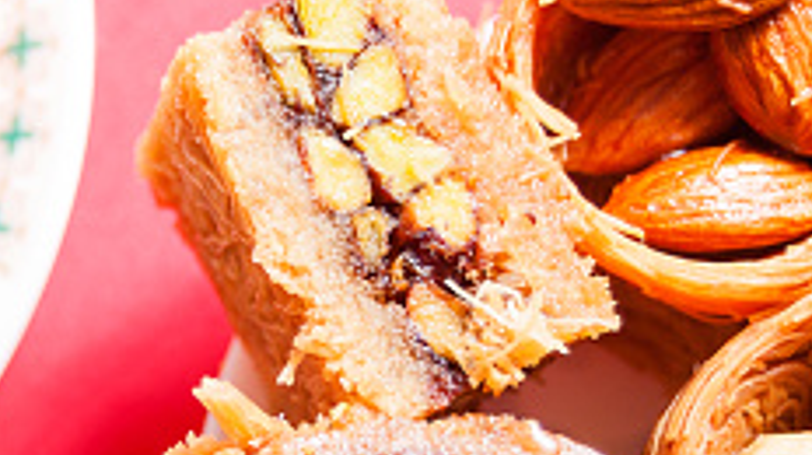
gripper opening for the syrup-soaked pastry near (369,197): 29 mm
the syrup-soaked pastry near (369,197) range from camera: 199 mm
